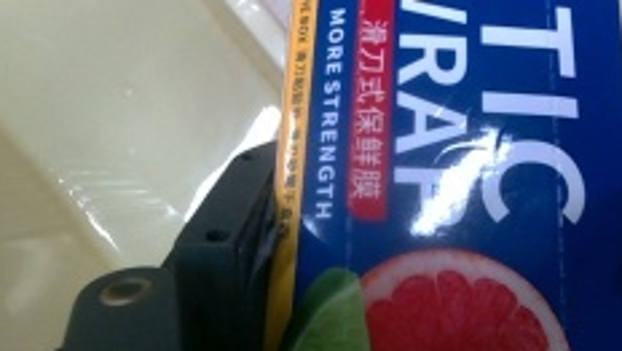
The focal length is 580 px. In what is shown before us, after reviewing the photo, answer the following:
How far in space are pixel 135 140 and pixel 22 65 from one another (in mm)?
79

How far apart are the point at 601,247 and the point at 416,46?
42 mm

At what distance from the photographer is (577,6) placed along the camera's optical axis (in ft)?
0.305

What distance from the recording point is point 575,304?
79 mm

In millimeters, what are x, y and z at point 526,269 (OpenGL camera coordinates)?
(31, -13, -81)

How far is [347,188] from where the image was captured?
0.086 metres

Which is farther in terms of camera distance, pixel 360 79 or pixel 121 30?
pixel 121 30

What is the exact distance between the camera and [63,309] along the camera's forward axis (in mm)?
284

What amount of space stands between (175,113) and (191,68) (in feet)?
0.094

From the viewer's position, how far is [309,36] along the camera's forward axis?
0.094 metres

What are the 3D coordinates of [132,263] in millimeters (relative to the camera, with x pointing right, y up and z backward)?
(-100, -50, -350)

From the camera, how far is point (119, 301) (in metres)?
0.071

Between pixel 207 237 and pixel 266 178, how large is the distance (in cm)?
1.7

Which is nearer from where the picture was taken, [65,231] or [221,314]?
[221,314]

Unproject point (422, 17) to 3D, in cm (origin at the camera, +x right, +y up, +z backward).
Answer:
(1.8, 2.6, -9.2)

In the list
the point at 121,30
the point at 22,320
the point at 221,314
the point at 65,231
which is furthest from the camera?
the point at 121,30

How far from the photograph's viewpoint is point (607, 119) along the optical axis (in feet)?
0.284

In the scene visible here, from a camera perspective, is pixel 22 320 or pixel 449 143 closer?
pixel 449 143

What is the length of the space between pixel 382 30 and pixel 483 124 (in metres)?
0.022

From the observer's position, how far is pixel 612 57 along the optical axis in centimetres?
8.9

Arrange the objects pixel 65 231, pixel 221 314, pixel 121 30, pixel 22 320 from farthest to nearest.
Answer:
pixel 121 30, pixel 65 231, pixel 22 320, pixel 221 314

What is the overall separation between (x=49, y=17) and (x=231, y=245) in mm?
334

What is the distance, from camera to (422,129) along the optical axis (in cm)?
8.8
